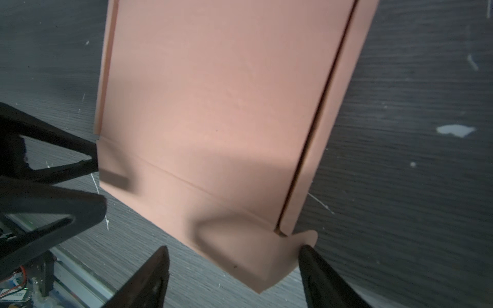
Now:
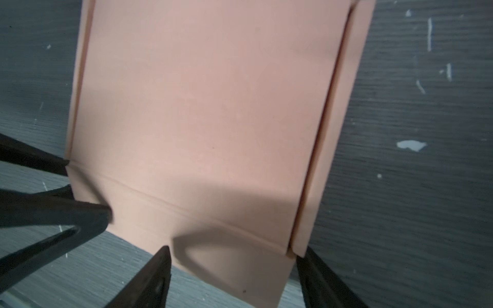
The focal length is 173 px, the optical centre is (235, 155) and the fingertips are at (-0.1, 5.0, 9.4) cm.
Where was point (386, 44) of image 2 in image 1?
[432, 13]
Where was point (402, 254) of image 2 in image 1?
[433, 248]
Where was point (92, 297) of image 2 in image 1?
[129, 265]
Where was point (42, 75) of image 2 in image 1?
[83, 69]
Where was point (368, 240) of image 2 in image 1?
[395, 231]
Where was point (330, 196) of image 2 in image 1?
[354, 184]
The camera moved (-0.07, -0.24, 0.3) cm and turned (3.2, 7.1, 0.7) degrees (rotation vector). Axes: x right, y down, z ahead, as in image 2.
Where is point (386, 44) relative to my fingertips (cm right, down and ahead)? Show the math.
Same point in image 1: (432, 13)
Lens distortion: small
Without the rotation = (432, 13) rotated by (-3.2, -7.1, -0.7) degrees = (381, 41)
Parallax in x = 381 - 386 = -5 px, too small to triangulate
Depth ≈ 9.9 cm
Right of the camera ≈ 8.7 cm
Down from the camera ≈ -6.0 cm
From the fingertips = (right, down, depth) - fingertips = (8.7, -6.0, 9.9) - (-0.1, 5.0, 9.4) = (8.8, -11.0, 0.5) cm
Is that point where the fingertips would close? no
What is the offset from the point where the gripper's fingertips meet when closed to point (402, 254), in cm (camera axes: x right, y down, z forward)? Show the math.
Same point in image 1: (433, 248)
Lens distortion: small
Without the rotation = (433, 248) rotated by (-3.2, -7.1, -0.7) degrees = (395, 246)
Parallax in y = 246 - 254 = -8 px, too small to triangulate
Depth ≈ 9.8 cm
Right of the camera ≈ 9.5 cm
Down from the camera ≈ 5.3 cm
From the fingertips = (right, down, depth) - fingertips = (9.5, 5.3, 9.8) - (-0.1, 5.0, 9.4) = (9.6, 0.3, 0.4) cm
Is that point where the fingertips would close? no
